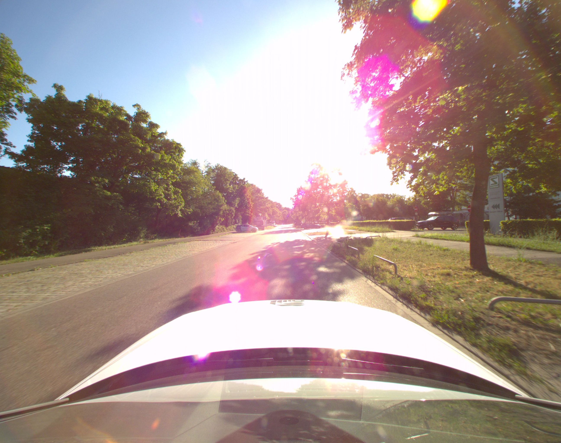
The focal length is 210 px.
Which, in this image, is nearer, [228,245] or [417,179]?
[417,179]

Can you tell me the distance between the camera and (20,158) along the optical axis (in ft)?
46.6

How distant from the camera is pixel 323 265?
7.35 metres

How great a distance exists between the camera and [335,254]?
9.88 metres

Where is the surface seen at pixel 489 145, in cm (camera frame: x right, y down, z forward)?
(424, -153, 435)

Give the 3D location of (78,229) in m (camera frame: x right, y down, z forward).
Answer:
(-14.40, 0.61, 14.65)

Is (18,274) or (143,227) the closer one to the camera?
(18,274)

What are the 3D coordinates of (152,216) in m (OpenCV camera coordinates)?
(-16.48, -0.43, 26.16)

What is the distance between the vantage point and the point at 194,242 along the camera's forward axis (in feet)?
65.9

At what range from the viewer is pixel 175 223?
2754 centimetres

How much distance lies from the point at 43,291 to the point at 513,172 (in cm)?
2305

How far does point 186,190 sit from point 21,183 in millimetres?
12831

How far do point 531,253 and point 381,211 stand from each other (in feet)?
216

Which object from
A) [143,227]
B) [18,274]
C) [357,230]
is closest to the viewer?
[18,274]

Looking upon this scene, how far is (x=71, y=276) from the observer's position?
6.99 m

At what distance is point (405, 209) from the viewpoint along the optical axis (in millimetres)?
53805

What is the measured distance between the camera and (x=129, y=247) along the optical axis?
16.0m

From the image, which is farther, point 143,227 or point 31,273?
point 143,227

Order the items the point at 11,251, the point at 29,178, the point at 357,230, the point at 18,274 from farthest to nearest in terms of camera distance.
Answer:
the point at 357,230 → the point at 29,178 → the point at 11,251 → the point at 18,274

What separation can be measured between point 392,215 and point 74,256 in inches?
2544

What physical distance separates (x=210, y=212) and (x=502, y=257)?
31122mm

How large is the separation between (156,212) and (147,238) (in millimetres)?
7538

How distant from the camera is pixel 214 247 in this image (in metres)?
15.3
